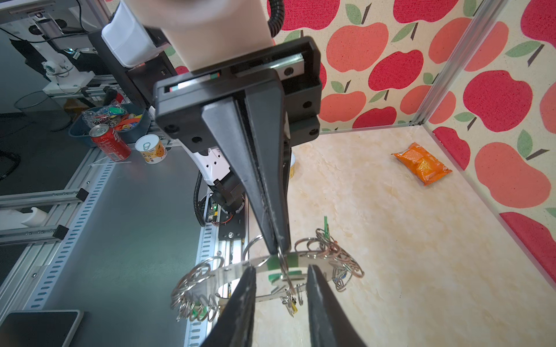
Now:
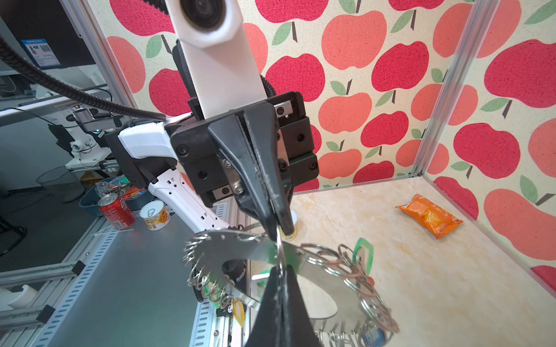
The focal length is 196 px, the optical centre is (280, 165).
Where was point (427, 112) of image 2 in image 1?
[446, 53]
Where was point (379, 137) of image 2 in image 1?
[388, 80]
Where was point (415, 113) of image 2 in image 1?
[433, 54]
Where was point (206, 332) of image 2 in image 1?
[210, 252]
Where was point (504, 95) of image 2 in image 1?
[538, 38]
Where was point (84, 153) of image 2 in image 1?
[61, 77]
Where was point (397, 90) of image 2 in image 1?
[419, 23]
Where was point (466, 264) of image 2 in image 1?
[445, 208]
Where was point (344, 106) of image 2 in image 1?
[356, 39]
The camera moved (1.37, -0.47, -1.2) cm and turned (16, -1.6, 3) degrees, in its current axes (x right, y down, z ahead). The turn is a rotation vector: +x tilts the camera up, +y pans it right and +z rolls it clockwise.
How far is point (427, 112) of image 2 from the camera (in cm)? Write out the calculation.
In image 1: (446, 53)
Lens distortion: small, but non-square pixels can throw off triangulation
Estimated depth ≈ 71.5 cm
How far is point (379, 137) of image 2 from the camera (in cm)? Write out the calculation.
In image 1: (388, 80)
Lens distortion: small
Corrected for the turn = (388, 80) rotated by (-16, 1.6, -3) degrees = (383, 133)
Disparity in x = 383 - 379 = 4 px, too small to triangulate
Estimated depth ≈ 74.5 cm
